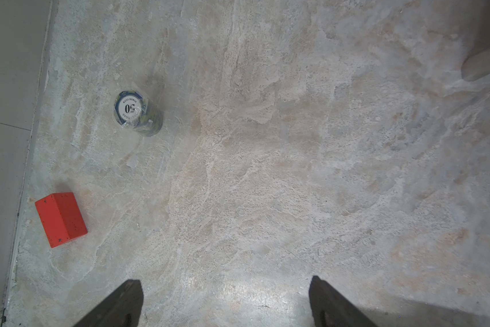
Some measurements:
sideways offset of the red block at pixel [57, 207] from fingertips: 21 centimetres left
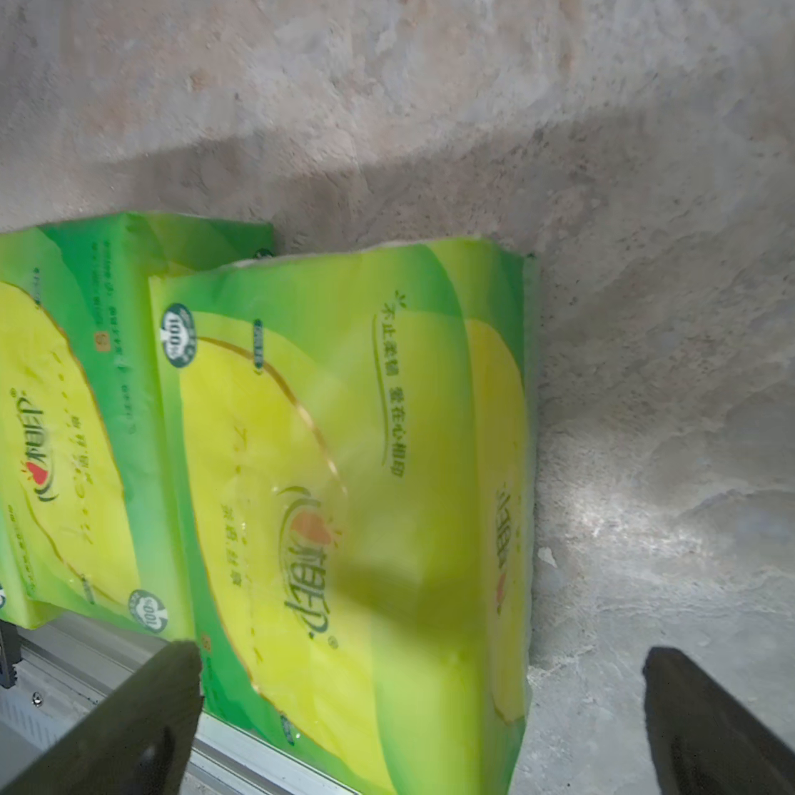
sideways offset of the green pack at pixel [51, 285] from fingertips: 12 centimetres left
